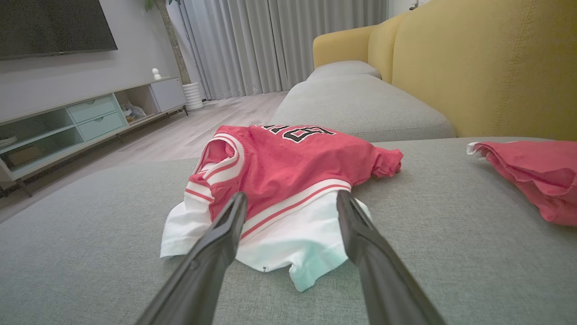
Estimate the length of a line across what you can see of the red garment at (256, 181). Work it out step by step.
Real size ≈ 20.3 cm
Edge pixels: (189, 181), (364, 181)
Apparent size = 364 − 189 = 175 px
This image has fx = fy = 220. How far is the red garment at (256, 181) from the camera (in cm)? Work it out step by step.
Depth = focal length × real size ÷ apparent size = 220 × 20.3 ÷ 175 = 25.5 cm
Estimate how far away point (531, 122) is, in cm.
45.2
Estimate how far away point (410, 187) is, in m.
0.27
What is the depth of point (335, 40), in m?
2.46
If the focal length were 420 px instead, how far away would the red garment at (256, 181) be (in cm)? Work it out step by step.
Depth = focal length × real size ÷ apparent size = 420 × 20.3 ÷ 175 = 48.7 cm
